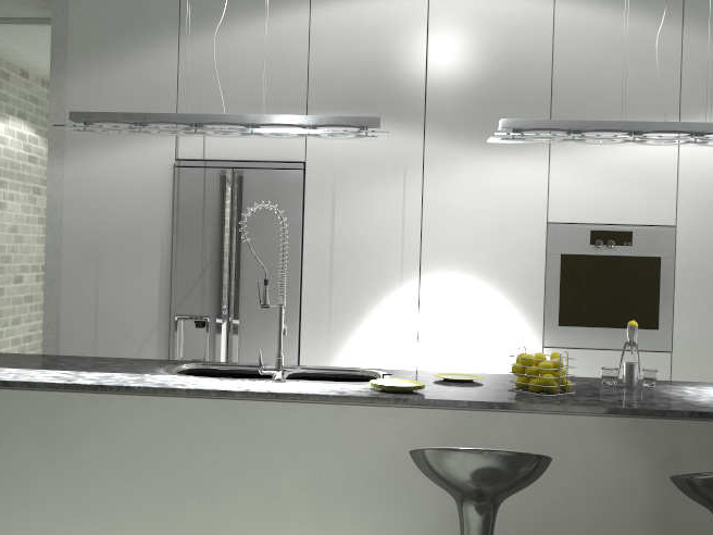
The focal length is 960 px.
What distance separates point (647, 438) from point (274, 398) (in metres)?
1.38

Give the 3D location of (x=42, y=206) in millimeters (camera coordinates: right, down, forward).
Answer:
(-2065, -405, 6224)

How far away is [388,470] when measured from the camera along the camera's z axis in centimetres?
363

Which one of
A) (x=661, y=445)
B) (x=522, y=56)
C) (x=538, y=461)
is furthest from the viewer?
(x=522, y=56)

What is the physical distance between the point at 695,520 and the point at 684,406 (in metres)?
0.41

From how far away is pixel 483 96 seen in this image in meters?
5.50

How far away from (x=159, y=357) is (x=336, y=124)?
2073mm

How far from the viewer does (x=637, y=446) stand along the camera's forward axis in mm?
3608

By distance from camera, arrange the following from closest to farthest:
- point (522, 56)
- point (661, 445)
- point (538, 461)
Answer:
point (538, 461)
point (661, 445)
point (522, 56)

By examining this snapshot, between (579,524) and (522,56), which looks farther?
(522,56)

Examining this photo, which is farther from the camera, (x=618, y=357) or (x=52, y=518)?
(x=618, y=357)

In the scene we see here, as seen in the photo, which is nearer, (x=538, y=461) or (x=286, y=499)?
(x=538, y=461)

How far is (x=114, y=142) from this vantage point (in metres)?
5.55

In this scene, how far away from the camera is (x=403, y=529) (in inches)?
143

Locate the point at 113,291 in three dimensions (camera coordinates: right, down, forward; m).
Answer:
(-1.42, 0.14, 5.57)

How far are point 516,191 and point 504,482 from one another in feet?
8.98

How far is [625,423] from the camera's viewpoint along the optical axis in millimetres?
3607

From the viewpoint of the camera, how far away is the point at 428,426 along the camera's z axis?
3628 millimetres

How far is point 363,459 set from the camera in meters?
3.63

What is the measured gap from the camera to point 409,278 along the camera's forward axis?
18.1 ft

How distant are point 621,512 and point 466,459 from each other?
942 millimetres

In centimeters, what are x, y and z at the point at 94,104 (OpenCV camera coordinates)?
(-154, -95, 556)

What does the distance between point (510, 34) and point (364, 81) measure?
854 mm
